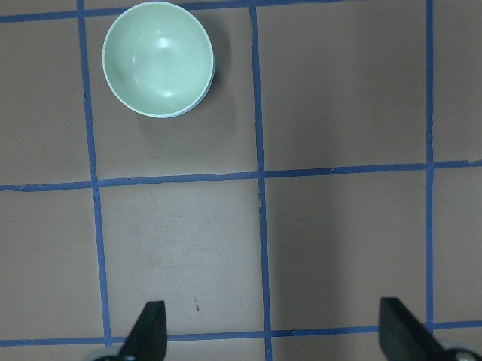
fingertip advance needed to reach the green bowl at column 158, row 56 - 34.6 centimeters.
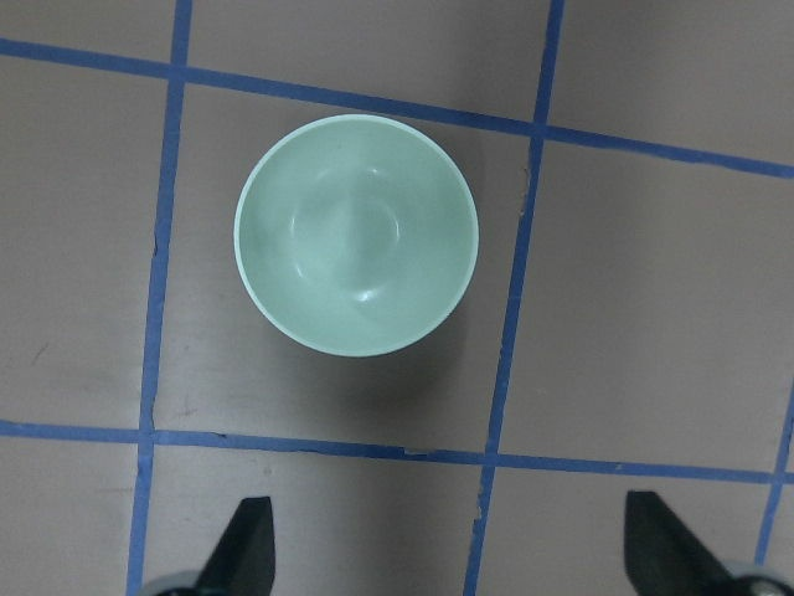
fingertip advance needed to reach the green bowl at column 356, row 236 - 23.6 centimeters.
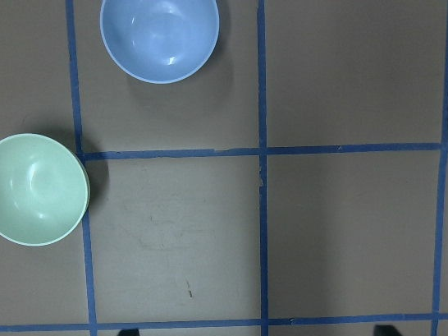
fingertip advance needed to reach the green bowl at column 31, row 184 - 34.9 centimeters.
